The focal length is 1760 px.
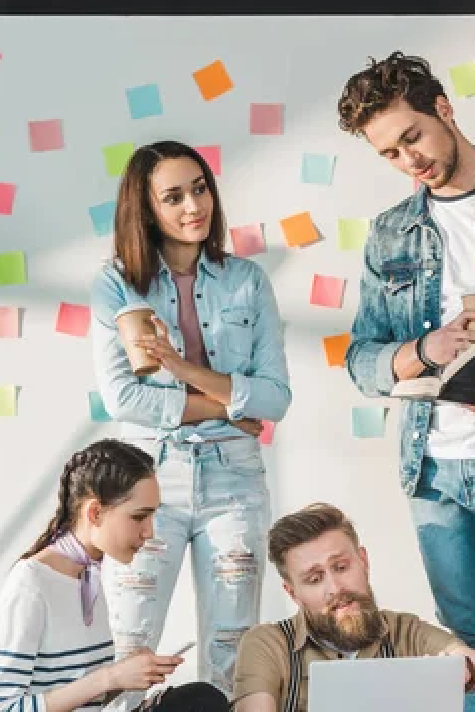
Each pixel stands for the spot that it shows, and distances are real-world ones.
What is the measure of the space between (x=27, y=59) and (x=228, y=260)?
69cm

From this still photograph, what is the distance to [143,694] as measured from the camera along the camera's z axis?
387 centimetres

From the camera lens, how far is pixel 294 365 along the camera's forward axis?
13.3 ft

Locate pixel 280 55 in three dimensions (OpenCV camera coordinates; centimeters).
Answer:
(10, -69, 408)

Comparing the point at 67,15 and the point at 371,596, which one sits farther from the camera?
the point at 67,15

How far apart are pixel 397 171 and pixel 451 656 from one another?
1.45 meters

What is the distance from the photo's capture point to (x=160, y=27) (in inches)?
162

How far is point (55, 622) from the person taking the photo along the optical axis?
3278 millimetres

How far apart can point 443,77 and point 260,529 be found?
1132 mm

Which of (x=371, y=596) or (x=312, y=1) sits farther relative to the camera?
(x=312, y=1)

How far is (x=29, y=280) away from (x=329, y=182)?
0.73 meters

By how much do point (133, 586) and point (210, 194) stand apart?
86 centimetres

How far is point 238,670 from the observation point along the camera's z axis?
10.7 feet

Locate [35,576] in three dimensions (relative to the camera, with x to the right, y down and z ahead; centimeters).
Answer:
(-38, 41, 329)

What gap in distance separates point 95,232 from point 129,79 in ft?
1.18

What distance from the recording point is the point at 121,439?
12.9 feet

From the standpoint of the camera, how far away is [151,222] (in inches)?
152

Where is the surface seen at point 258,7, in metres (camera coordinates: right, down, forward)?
(0.05, -0.82, 4.19)

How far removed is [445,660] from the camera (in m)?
2.95

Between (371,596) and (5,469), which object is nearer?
(371,596)

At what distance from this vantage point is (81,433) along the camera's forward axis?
4052 mm
